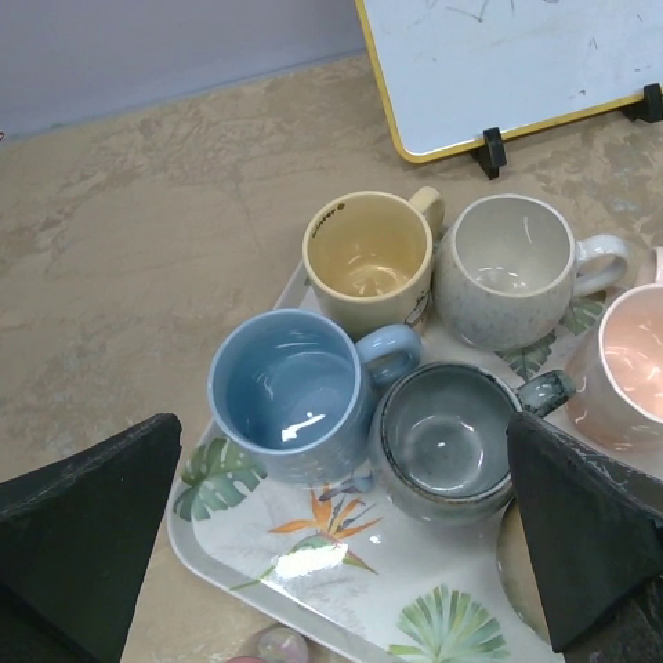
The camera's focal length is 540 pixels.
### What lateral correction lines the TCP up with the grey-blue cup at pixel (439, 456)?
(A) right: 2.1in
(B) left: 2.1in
A

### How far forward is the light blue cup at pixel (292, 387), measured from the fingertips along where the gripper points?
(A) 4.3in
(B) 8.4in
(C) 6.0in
C

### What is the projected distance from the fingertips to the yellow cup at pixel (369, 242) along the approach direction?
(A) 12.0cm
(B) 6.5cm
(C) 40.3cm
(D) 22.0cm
D

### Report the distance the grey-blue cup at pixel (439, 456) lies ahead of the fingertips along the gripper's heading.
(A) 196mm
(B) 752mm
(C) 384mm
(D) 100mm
D

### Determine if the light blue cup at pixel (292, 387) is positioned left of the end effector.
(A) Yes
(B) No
A

